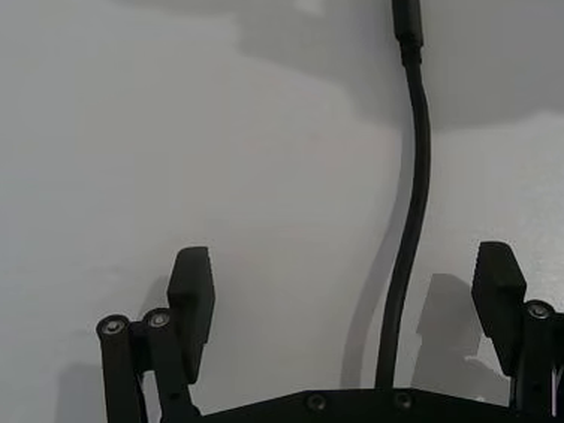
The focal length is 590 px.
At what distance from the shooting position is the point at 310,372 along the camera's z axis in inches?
7.17

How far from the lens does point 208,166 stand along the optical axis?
20.6 centimetres

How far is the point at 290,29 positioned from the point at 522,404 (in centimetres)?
15.3

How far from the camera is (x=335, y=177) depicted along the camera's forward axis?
0.663 feet

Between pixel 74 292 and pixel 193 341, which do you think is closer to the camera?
pixel 193 341

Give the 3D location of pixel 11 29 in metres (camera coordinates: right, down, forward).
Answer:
(-0.100, -0.068, 0.228)

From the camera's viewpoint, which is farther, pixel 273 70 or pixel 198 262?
pixel 273 70

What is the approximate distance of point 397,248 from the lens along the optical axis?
0.633 ft

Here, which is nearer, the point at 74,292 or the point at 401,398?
the point at 401,398

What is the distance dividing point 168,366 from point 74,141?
0.337 ft

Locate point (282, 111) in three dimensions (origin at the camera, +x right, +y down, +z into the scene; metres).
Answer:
(0.000, -0.035, 0.211)

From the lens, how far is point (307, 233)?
0.645 feet

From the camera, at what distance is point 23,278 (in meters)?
0.202

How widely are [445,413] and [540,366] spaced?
0.130 feet

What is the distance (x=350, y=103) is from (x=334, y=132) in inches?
0.49

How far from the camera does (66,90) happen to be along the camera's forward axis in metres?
0.218

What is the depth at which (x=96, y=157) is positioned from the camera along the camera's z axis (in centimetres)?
20.9
